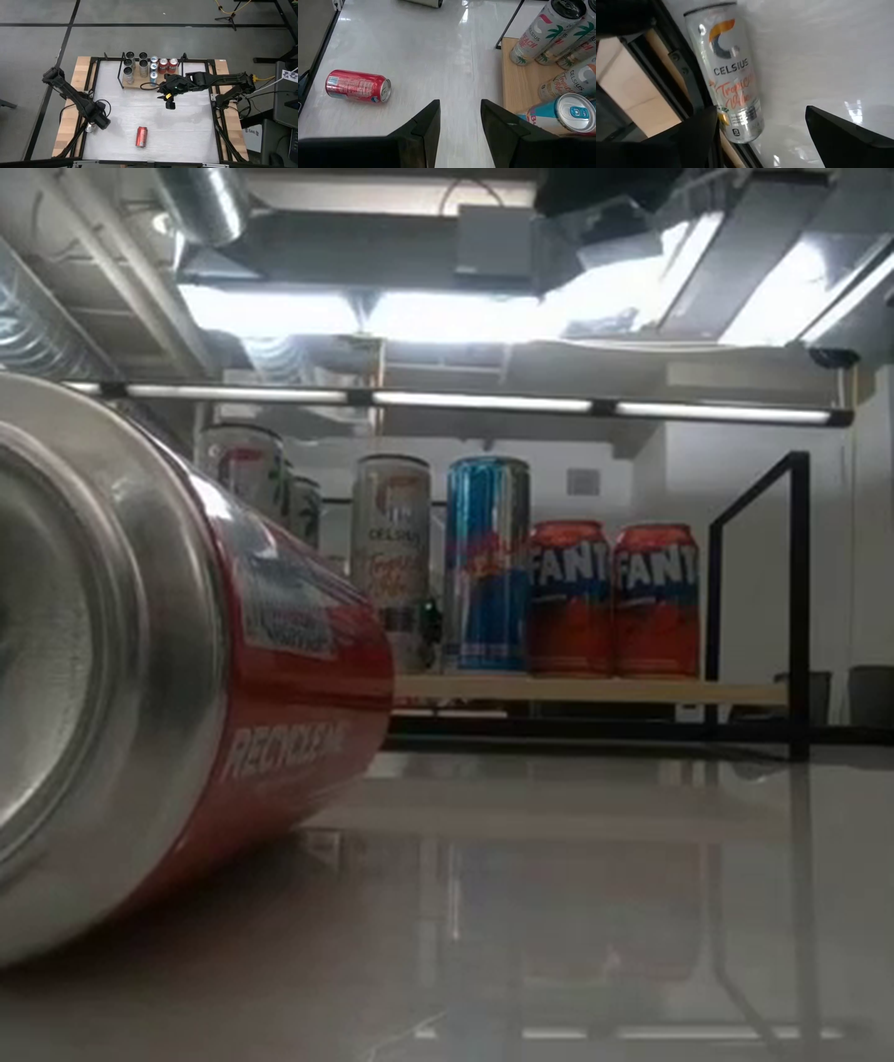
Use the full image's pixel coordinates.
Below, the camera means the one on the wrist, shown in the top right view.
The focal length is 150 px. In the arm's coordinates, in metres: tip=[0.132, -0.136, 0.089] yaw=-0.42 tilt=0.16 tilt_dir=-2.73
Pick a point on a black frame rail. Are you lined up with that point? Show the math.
Black frame rail: at (686, 79)
Spot straight below the gripper: (762, 69)
Error right in the image ≈ -0.089 m
Error up in the image ≈ -0.007 m
Image right, in the arm's axes = (cos(yaw), sin(yaw)) = (cos(-0.42), sin(-0.42)) = (0.913, -0.408)
Image up, in the arm's axes = (-sin(yaw), cos(yaw)) = (0.408, 0.913)
Move = error right · image right + error up · image up = -0.089 · (0.913, -0.408) + (-0.007) · (0.408, 0.913) = (-0.084, 0.030) m
New position = tip + move = (0.132, -0.136) + (-0.084, 0.030) = (0.048, -0.106) m
Length of the move = √((-0.084)² + 0.030²) = 0.089 m
Lined up (within 0.02 m)? 0.089 ≥ 0.02, so no
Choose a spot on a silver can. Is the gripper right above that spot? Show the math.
Silver can: at (731, 79)
Spot straight below the gripper: (762, 69)
Error right in the image ≈ -0.028 m
Error up in the image ≈ 0.008 m (measured in the arm's xy plane; from this camera angle, the point appears below the landing spot)
Image right, in the arm's axes = (cos(yaw), sin(yaw)) = (cos(-0.42), sin(-0.42)) = (0.913, -0.408)
Image up, in the arm's axes = (-sin(yaw), cos(yaw)) = (0.408, 0.913)
Move = error right · image right + error up · image up = -0.028 · (0.913, -0.408) + 0.008 · (0.408, 0.913) = (-0.022, 0.019) m
New position = tip + move = (0.132, -0.136) + (-0.022, 0.019) = (0.110, -0.117) m
Length of the move = √((-0.022)² + 0.019²) = 0.029 m
Lined up (within 0.02 m)? 0.029 ≥ 0.02, so no
